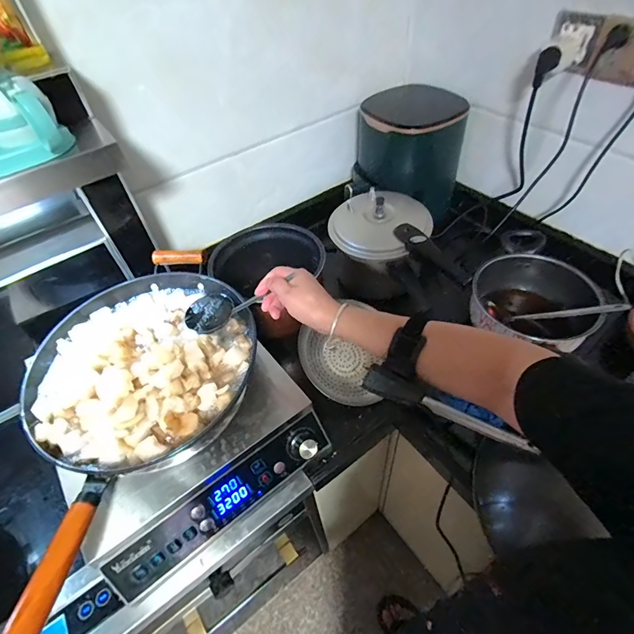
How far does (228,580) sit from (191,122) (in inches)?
33.50

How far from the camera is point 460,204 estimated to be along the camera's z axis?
1029 mm

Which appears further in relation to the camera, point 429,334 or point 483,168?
point 483,168

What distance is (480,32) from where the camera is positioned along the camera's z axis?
86.0 centimetres

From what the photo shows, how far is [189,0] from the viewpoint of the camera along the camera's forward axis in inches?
25.16

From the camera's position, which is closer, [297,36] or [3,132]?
[3,132]

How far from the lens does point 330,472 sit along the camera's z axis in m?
0.664

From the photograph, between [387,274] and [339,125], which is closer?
[387,274]

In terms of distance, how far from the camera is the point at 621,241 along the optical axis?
0.806 m

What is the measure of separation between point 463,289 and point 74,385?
0.668 metres

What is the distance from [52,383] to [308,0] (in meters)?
0.837

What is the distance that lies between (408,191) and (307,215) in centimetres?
33.6

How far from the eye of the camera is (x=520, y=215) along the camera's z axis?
0.952 m

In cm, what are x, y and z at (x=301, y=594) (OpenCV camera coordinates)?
(-5.0, 86.1, 117.4)

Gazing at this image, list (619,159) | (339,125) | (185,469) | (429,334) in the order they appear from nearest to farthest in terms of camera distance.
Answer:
1. (429,334)
2. (185,469)
3. (619,159)
4. (339,125)

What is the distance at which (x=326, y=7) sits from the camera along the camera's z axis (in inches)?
30.83

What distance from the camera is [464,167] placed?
1.003 meters

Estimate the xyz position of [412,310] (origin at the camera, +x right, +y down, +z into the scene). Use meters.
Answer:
(0.195, -0.013, 0.770)

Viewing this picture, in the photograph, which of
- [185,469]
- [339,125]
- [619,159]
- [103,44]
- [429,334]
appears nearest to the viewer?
[429,334]

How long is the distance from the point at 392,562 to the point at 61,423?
1100mm

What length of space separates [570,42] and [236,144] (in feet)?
2.206

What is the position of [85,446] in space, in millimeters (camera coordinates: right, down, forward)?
(-307, 172, 502)

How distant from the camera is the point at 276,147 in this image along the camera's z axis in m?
0.894
